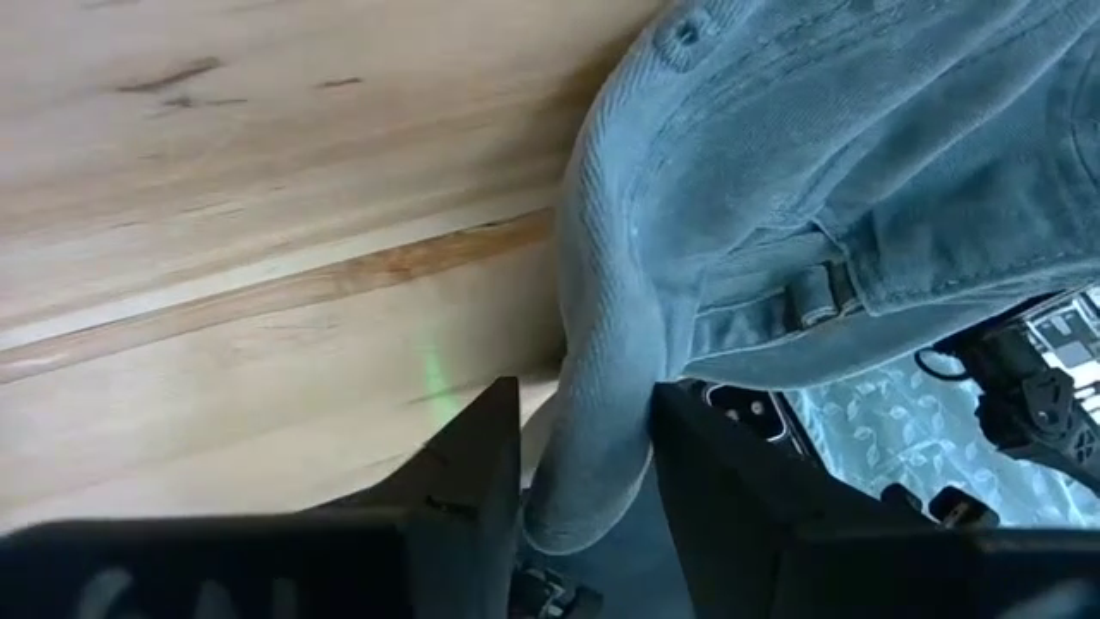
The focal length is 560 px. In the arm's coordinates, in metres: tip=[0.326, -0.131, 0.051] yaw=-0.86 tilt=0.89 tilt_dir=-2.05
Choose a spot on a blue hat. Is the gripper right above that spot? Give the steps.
Blue hat: at (934, 191)
Where the gripper would land: (605, 411)
Error right in the picture: about 0.126 m
Error up in the picture: about -0.029 m, after correcting for the viewing angle (in raw pixels, the point is above the landing spot)
Picture right, in the arm's axes = (cos(yaw), sin(yaw)) = (cos(-0.86), sin(-0.86)) = (0.652, -0.758)
Picture up, in the arm's axes = (-sin(yaw), cos(yaw)) = (0.758, 0.652)
Move = error right * picture right + error up * picture up = 0.126 * (0.652, -0.758) + (-0.029) * (0.758, 0.652) = (0.060, -0.114) m
Goal = tip + move = (0.326, -0.131) + (0.060, -0.114) = (0.386, -0.245) m
Length of the move = sqrt(0.060^2 + (-0.114)^2) = 0.129 m
Lined up (within 0.02 m)? 0.129 >= 0.02, so no
